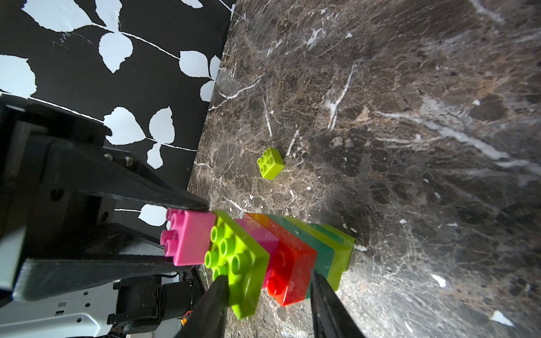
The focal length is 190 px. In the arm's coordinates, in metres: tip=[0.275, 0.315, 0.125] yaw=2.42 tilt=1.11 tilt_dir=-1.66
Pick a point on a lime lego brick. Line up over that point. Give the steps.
Lime lego brick: at (235, 257)
Where the gripper would land: (269, 282)
Error right in the image: about -0.009 m
Error up in the image: about 0.011 m
Image right, in the arm's axes = (cos(yaw), sin(yaw)) = (cos(2.42), sin(2.42)) = (-0.751, 0.661)
Image up, in the arm's axes = (-sin(yaw), cos(yaw)) = (-0.661, -0.751)
Move = error right * image right + error up * image up = -0.009 * (-0.751, 0.661) + 0.011 * (-0.661, -0.751) = (-0.001, -0.014) m
Goal = tip + move = (0.275, 0.315) + (-0.001, -0.014) = (0.274, 0.301) m
Length of the move = sqrt((-0.001)^2 + (-0.014)^2) = 0.014 m
Already lined up (within 0.02 m)? 0.014 < 0.02, so yes
